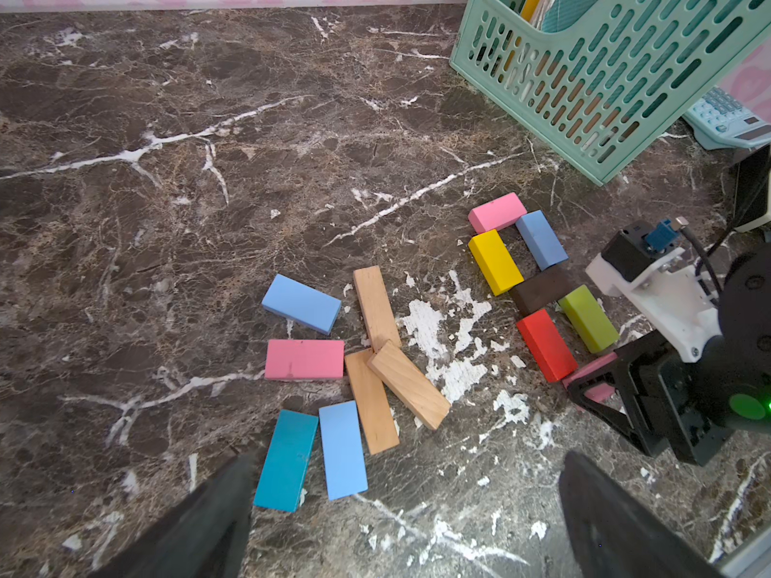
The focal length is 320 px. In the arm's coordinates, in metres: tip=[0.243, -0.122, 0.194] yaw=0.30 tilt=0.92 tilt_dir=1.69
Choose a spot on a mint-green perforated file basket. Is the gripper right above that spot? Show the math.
Mint-green perforated file basket: at (599, 83)
Spot straight below the gripper: (357, 456)
Offset right in the image: about 0.233 m
Offset up in the image: about 0.339 m
Image right, in the arm's axes = (cos(yaw), sin(yaw)) = (cos(0.30), sin(0.30)) = (0.955, 0.296)
Image up, in the arm's axes = (-sin(yaw), cos(yaw)) = (-0.296, 0.955)
Move = offset right * image right + offset up * image up = 0.233 * (0.955, 0.296) + 0.339 * (-0.296, 0.955) = (0.122, 0.393) m
Target = tip + move = (0.243, -0.122) + (0.122, 0.393) = (0.365, 0.271) m
Length of the move = sqrt(0.122^2 + 0.393^2) = 0.412 m
Lined up (within 0.02 m)? 0.412 >= 0.02, so no
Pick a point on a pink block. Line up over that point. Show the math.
Pink block: at (298, 358)
Spot straight below the gripper: (357, 456)
Offset right in the image: about -0.051 m
Offset up in the image: about 0.068 m
Image right, in the arm's axes = (cos(yaw), sin(yaw)) = (cos(0.30), sin(0.30)) = (0.955, 0.296)
Image up, in the arm's axes = (-sin(yaw), cos(yaw)) = (-0.296, 0.955)
Move = offset right * image right + offset up * image up = -0.051 * (0.955, 0.296) + 0.068 * (-0.296, 0.955) = (-0.069, 0.050) m
Target = tip + move = (0.243, -0.122) + (-0.069, 0.050) = (0.174, -0.072) m
Length of the move = sqrt((-0.069)^2 + 0.050^2) = 0.085 m
Lined up already (within 0.02 m)? 0.085 >= 0.02, so no
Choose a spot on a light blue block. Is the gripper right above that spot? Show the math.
Light blue block: at (291, 299)
Spot straight below the gripper: (357, 456)
Offset right in the image: about -0.063 m
Offset up in the image: about 0.114 m
Image right, in the arm's axes = (cos(yaw), sin(yaw)) = (cos(0.30), sin(0.30)) = (0.955, 0.296)
Image up, in the arm's axes = (-sin(yaw), cos(yaw)) = (-0.296, 0.955)
Move = offset right * image right + offset up * image up = -0.063 * (0.955, 0.296) + 0.114 * (-0.296, 0.955) = (-0.094, 0.090) m
Target = tip + move = (0.243, -0.122) + (-0.094, 0.090) = (0.149, -0.032) m
Length of the move = sqrt((-0.094)^2 + 0.090^2) = 0.130 m
Lined up (within 0.02 m)? 0.130 >= 0.02, so no
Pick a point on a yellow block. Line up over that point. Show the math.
Yellow block: at (487, 247)
Spot straight below the gripper: (357, 456)
Offset right in the image: about 0.121 m
Offset up in the image: about 0.179 m
Image right, in the arm's axes = (cos(yaw), sin(yaw)) = (cos(0.30), sin(0.30)) = (0.955, 0.296)
Image up, in the arm's axes = (-sin(yaw), cos(yaw)) = (-0.296, 0.955)
Move = offset right * image right + offset up * image up = 0.121 * (0.955, 0.296) + 0.179 * (-0.296, 0.955) = (0.063, 0.207) m
Target = tip + move = (0.243, -0.122) + (0.063, 0.207) = (0.306, 0.085) m
Length of the move = sqrt(0.063^2 + 0.207^2) = 0.216 m
Lined up already (within 0.02 m)? 0.216 >= 0.02, so no
